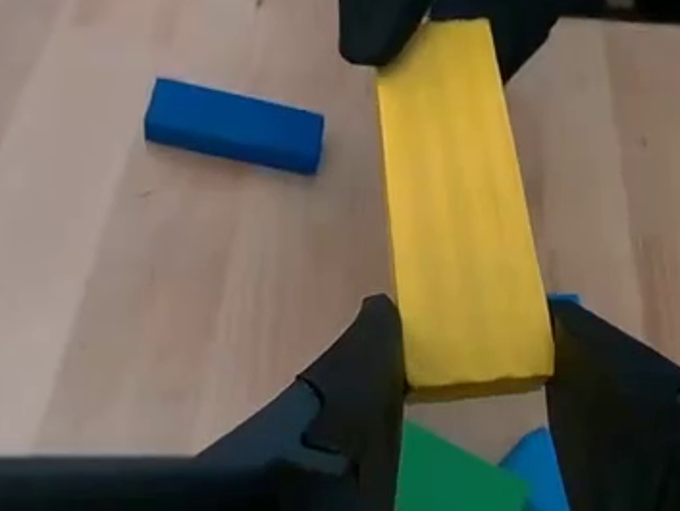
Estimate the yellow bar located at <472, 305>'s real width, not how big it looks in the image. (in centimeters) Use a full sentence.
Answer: The estimated width of the yellow bar located at <472, 305> is 2.3 cm.
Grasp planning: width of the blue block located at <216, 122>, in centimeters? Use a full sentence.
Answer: The real-world width of the blue block located at <216, 122> is close to 2.6 cm.
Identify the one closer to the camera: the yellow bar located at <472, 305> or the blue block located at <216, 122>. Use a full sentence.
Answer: Of the yellow bar located at <472, 305> and the blue block located at <216, 122>, the shallower in depth is the yellow bar.
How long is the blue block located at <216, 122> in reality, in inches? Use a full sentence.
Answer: The real-world length of the blue block located at <216, 122> comes to approximately 2.8 in.
